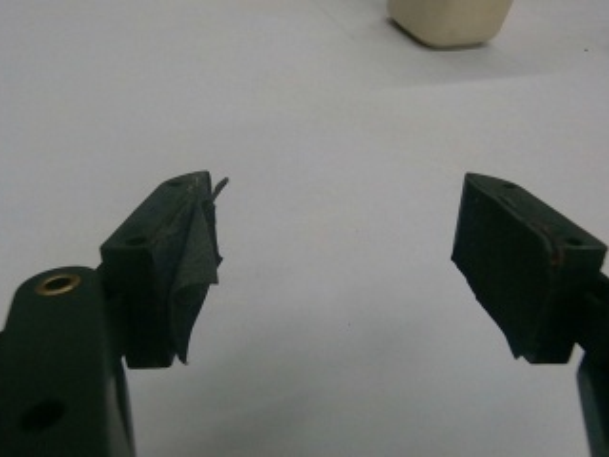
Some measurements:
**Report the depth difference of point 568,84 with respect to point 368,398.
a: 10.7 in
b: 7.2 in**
b: 7.2 in

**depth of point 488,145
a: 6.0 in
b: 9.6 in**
b: 9.6 in

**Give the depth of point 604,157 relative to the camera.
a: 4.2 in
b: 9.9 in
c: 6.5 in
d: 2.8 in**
b: 9.9 in

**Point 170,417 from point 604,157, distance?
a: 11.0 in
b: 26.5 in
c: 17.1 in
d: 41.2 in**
a: 11.0 in

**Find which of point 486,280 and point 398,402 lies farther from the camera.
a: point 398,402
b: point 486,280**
a: point 398,402

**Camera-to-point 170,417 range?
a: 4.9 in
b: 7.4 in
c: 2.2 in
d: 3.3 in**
a: 4.9 in

